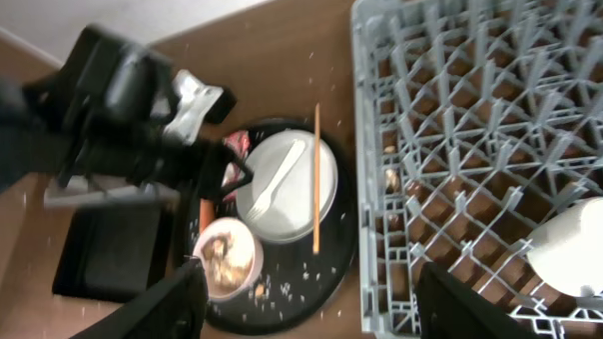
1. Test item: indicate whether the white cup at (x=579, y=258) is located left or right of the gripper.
Right
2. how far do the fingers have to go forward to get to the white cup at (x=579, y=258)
0.158 meters
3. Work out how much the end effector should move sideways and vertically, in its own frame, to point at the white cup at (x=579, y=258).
0.247 meters right and 0.132 meters down
